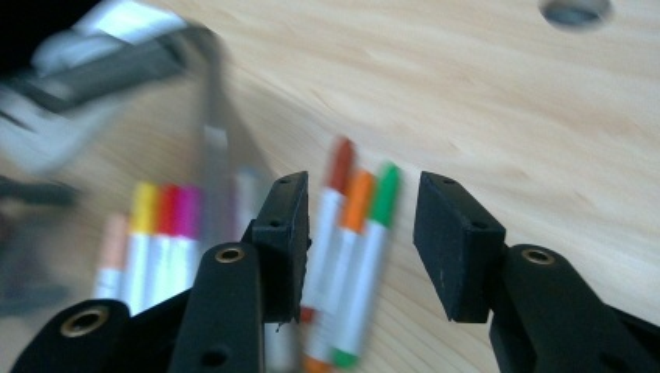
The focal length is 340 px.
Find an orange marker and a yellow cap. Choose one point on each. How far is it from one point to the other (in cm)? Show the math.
Orange marker: pixel (360, 190), depth ≈ 23.6 cm
Yellow cap: pixel (145, 198), depth ≈ 26.7 cm
Offset in the image plane ≈ 16.7 cm
Depth offset = 26.7 - 23.6 = 3.1 cm
Total distance = √(offset in the image plane² + depth offset²) = √(16.7² + 3.1²) = 17.0 cm
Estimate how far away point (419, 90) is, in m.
0.28
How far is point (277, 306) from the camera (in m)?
0.08
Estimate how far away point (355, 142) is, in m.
0.27
